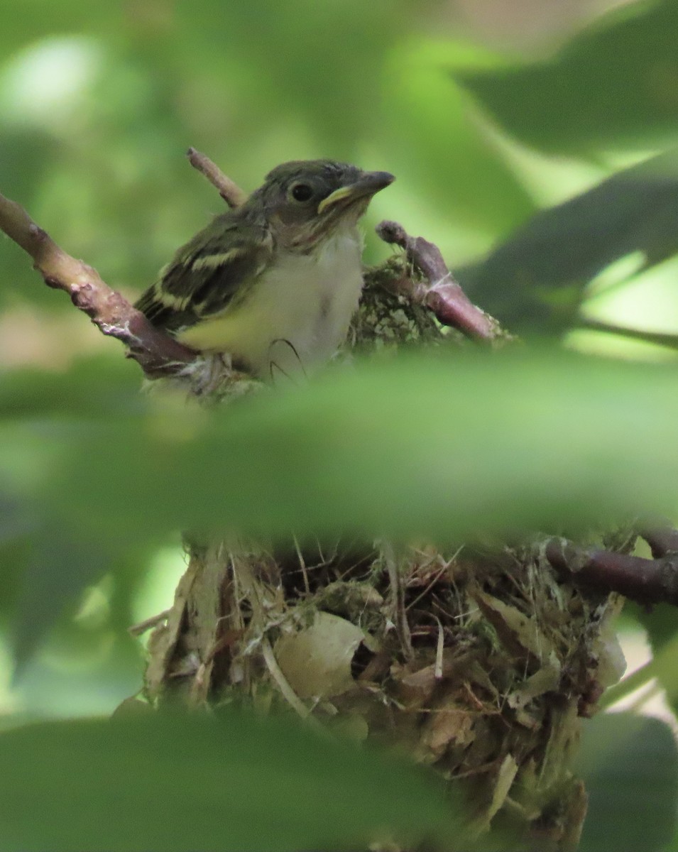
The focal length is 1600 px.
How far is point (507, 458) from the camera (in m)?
0.161
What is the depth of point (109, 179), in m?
0.353
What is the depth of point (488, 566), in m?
0.333
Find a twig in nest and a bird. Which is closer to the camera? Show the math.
Twig in nest: pixel (439, 286), depth ≈ 34.0 cm
Bird: pixel (272, 272), depth ≈ 40.2 cm
Comparison: 34.0 < 40.2
Closer: twig in nest
